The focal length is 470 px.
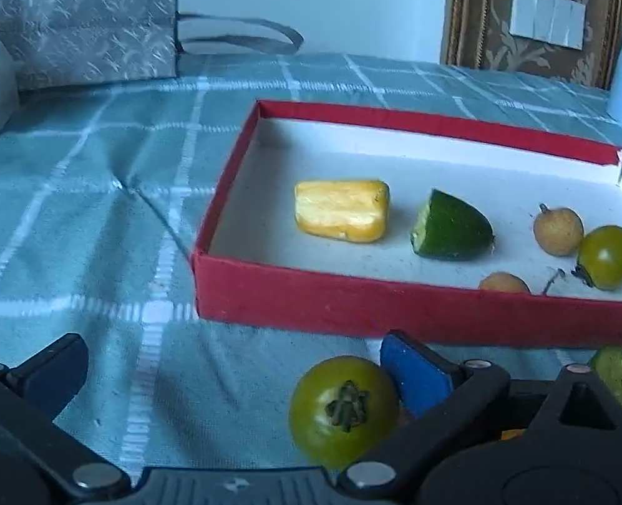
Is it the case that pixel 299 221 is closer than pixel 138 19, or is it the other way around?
pixel 299 221

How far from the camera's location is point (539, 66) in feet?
2.410

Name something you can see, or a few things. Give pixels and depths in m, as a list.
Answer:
- loose green tomato [343,413]: 0.119 m
- counter [52,198]: 0.251 m
- yellow block [341,210]: 0.229 m

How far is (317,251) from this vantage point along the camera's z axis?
0.754ft

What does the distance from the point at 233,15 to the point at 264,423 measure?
688 mm

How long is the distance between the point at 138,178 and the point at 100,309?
121 millimetres

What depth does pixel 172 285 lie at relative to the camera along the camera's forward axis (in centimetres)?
20.3

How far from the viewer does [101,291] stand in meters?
0.192

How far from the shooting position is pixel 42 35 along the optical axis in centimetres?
38.3

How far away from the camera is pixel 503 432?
0.305ft

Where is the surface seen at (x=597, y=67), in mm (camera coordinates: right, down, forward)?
(588, -349, 750)

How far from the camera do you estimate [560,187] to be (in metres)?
0.320

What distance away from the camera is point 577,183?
32.8cm

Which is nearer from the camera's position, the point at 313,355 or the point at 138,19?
the point at 313,355

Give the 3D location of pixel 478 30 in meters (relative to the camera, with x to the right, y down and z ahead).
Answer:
(0.291, -0.357, 0.676)

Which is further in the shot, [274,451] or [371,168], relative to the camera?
[371,168]

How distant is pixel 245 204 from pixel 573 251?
190 millimetres

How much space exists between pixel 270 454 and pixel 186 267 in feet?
0.341
